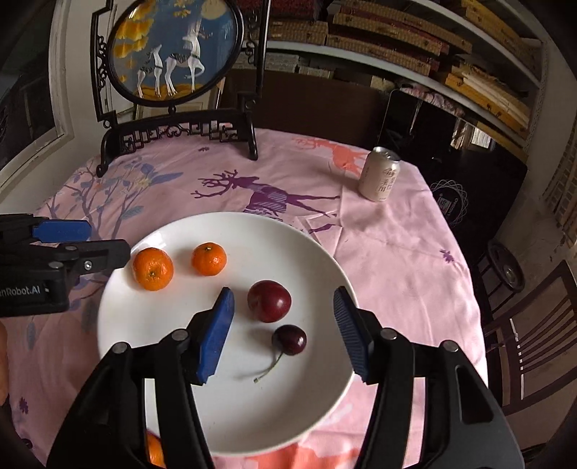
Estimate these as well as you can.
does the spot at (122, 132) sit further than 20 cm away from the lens Yes
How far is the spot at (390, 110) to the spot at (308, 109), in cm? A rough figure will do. Approximately 40 cm
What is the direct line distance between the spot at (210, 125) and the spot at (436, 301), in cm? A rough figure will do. Approximately 54 cm
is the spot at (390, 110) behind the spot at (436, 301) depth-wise Yes
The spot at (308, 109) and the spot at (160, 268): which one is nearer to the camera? The spot at (160, 268)
